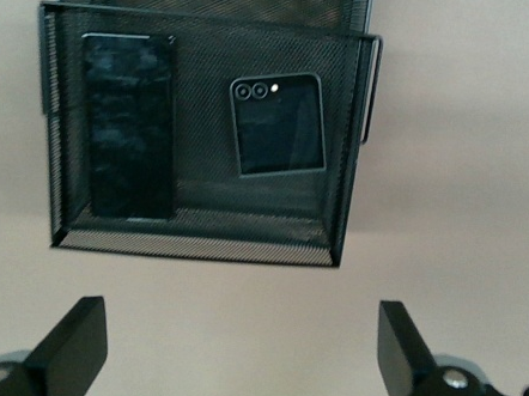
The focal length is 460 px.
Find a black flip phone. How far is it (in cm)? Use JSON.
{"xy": [128, 68], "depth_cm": 36.4}
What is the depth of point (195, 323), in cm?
58.4
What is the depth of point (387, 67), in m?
0.507
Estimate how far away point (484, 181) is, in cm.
54.8
